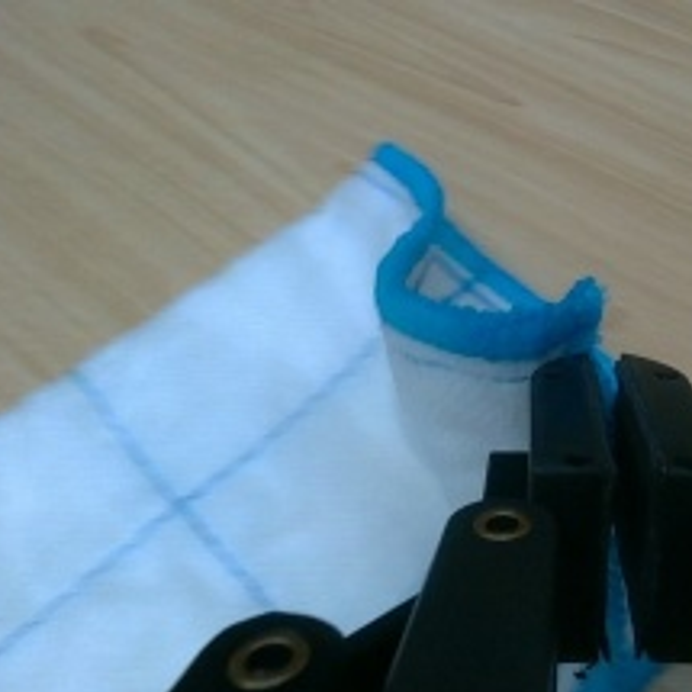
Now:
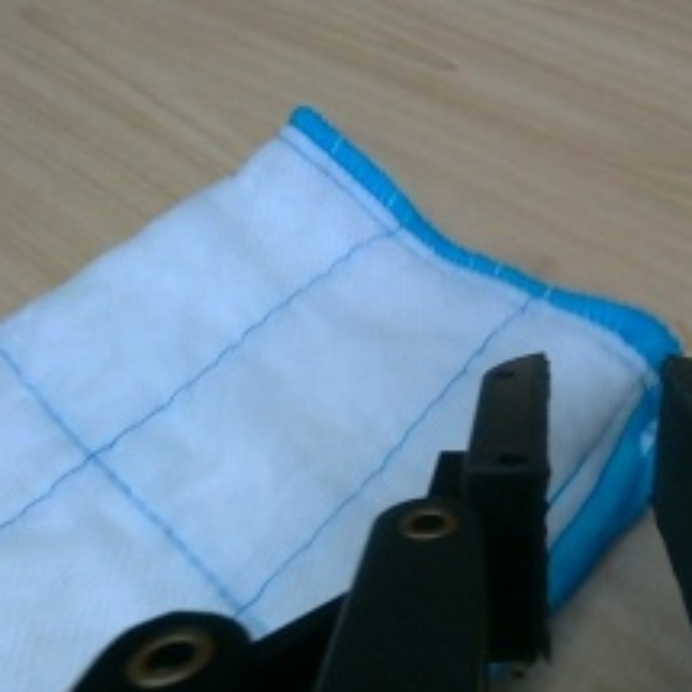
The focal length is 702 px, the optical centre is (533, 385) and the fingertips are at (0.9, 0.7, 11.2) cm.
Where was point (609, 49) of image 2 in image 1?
[674, 90]
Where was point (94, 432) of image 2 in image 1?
[182, 479]
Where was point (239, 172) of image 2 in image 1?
[319, 209]
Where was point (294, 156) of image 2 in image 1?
[376, 194]
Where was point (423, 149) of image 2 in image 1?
[491, 189]
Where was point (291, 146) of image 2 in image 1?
[373, 184]
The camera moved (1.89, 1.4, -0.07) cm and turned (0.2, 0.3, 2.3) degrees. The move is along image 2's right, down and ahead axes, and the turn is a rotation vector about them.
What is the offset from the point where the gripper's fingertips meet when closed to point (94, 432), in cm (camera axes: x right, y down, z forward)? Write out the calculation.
Match in image 1: (182, 479)
Lens distortion: small
With the camera's turn undone = (182, 479) rotated by (-0.2, -0.3, -2.3) degrees = (181, 496)
Parallax in x = 181 - 94 = 87 px
Pixels from centre = 181 - 533 = -352 px
Depth = (focal length × move right - pixels from centre × move ahead) / parallax = (702 × 1.89 - (-352) × (-0.07)) / 87 = (1326.78 - 24.64) / 87 = 1302.14 / 87 = 15.0 cm
Right of the camera = (x - centre x) × depth / focal length = (94 - 533) × 15.0 / 702 = -9.4 cm
Down from the camera = (y - centre y) × depth / focal length = (432 - 385) × 15.0 / 702 = 1.0 cm
Offset = (right, down, depth) - fingertips = (-9.4, 1.0, 15.0) - (0.9, 0.7, 11.2) = (-10.3, 0.3, 3.8) cm
Would closing now pinch that exact spot? no
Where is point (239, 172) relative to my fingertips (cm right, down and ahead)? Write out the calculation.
Match in image 1: (319, 209)
Lens distortion: small
With the camera's turn undone = (319, 209) rotated by (-0.2, -0.3, -2.3) degrees = (308, 220)
Parallax in x = 308 - 239 = 69 px
Pixels from centre = 308 - 533 = -225 px
Depth = (focal length × move right - pixels from centre × move ahead) / parallax = (702 × 1.89 - (-225) × (-0.07)) / 69 = (1326.78 - 15.75) / 69 = 1311.03 / 69 = 19.0 cm
Right of the camera = (x - centre x) × depth / focal length = (239 - 533) × 19.0 / 702 = -8.0 cm
Down from the camera = (y - centre y) × depth / focal length = (172 - 385) × 19.0 / 702 = -5.8 cm
Offset = (right, down, depth) - fingertips = (-8.0, -5.8, 19.0) - (0.9, 0.7, 11.2) = (-8.9, -6.5, 7.8) cm
Would closing now pinch that exact spot? no
